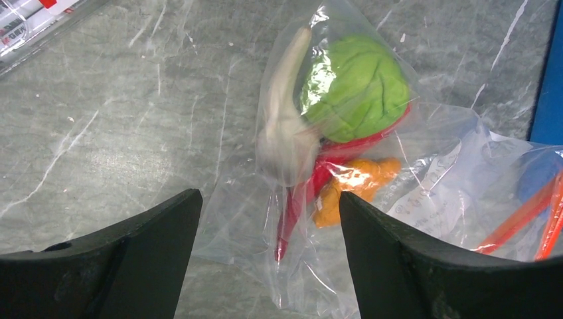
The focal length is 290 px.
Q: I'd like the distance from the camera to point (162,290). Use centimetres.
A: It's 10.2 centimetres away.
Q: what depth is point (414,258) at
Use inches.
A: It's 2.7 inches away.
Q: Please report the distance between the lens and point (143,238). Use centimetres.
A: I'd estimate 8.8 centimetres.
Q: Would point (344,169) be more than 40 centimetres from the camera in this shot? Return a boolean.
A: False
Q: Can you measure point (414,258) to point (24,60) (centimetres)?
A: Straight line: 23.2 centimetres.
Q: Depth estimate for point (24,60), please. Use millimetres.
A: 174 millimetres.
